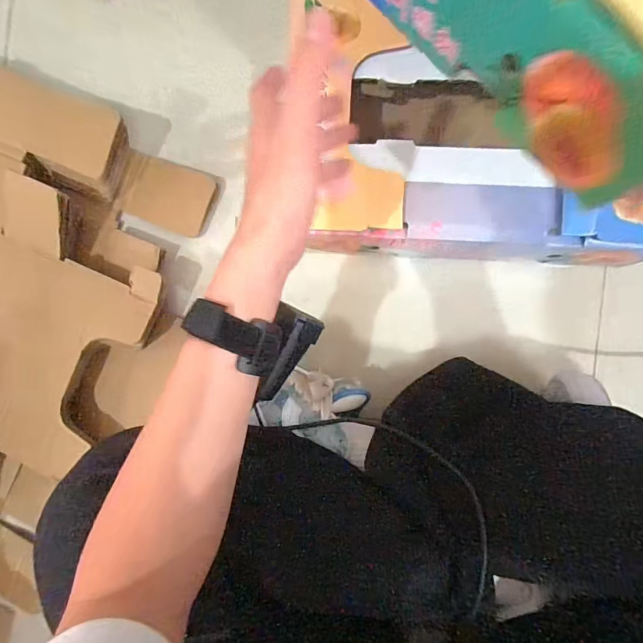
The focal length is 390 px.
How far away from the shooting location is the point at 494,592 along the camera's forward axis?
363 millimetres

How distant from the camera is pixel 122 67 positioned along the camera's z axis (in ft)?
1.845

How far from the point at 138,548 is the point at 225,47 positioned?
58.4 centimetres

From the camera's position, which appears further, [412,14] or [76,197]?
[76,197]

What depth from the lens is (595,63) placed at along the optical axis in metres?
0.210

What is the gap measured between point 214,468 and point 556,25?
30.5 cm

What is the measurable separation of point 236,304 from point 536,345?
1.293 ft

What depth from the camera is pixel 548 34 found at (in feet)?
0.710

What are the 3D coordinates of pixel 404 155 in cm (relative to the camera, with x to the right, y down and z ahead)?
(8.2, -16.3, 40.9)

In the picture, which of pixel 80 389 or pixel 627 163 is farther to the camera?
pixel 80 389

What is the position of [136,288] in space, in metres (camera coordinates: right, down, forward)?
(-0.218, -0.037, 0.460)

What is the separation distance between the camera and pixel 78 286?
49.7 cm

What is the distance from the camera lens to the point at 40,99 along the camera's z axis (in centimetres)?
52.4

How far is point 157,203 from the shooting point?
54.9 cm

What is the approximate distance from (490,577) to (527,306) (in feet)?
1.018

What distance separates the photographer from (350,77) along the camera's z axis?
0.418 metres

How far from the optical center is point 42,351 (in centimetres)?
48.9

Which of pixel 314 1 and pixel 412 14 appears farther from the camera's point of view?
pixel 314 1

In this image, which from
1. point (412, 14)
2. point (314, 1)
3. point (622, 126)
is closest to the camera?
point (622, 126)

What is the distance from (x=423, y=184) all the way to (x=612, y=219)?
7.25 inches

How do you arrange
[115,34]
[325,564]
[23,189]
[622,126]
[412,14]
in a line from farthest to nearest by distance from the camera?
[115,34], [23,189], [325,564], [412,14], [622,126]

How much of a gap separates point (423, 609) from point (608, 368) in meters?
0.342

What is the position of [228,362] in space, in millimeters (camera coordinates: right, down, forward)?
(-58, 27, 242)
